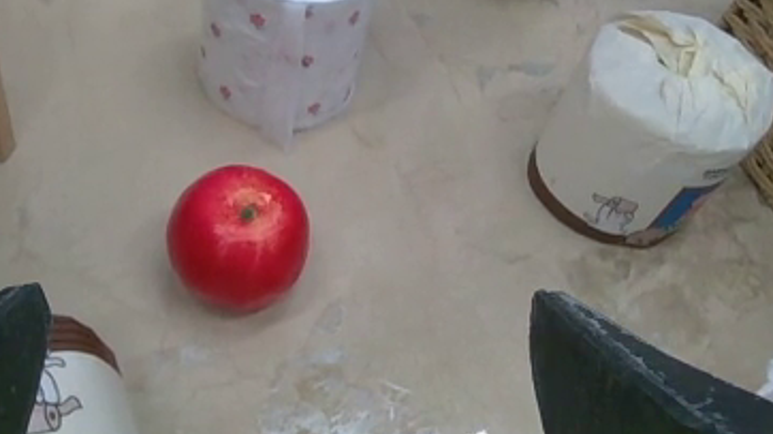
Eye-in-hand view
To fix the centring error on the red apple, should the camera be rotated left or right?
left
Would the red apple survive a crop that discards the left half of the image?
no
